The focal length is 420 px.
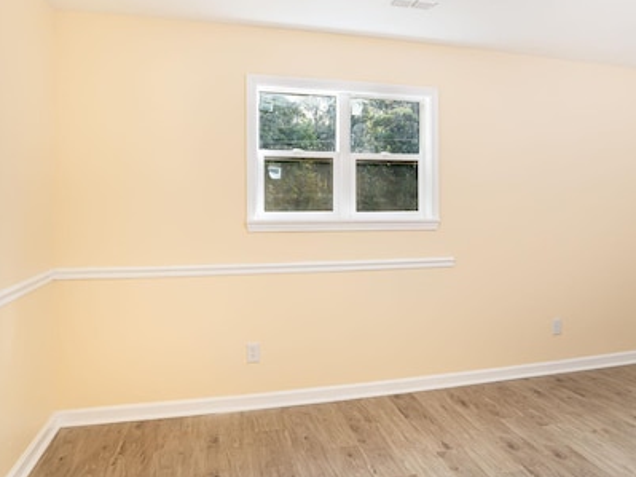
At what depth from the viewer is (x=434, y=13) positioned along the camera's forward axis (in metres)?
2.45

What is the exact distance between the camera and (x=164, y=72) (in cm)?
265

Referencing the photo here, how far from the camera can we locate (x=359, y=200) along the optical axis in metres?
3.05

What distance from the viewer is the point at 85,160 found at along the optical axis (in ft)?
8.63

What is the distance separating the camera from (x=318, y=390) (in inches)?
118

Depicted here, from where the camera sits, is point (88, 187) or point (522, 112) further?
point (522, 112)

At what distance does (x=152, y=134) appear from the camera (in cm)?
268

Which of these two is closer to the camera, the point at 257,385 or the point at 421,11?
the point at 421,11

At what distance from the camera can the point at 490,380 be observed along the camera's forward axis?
128 inches

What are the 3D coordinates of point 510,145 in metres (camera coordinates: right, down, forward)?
(1.52, -0.73, 3.15)

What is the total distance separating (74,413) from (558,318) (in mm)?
3514

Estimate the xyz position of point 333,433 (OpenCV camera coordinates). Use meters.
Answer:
(0.11, 1.14, 2.62)

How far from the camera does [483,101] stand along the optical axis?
3.08 metres

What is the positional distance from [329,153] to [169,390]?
1864 millimetres

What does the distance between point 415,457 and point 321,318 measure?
1.02 meters

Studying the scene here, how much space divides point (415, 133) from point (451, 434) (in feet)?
6.66

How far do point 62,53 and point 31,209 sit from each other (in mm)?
988

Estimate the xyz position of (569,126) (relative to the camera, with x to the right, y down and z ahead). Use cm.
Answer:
(207, -92, 324)

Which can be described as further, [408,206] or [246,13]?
[408,206]

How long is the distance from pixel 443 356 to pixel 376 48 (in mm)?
2323

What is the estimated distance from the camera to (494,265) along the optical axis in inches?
127
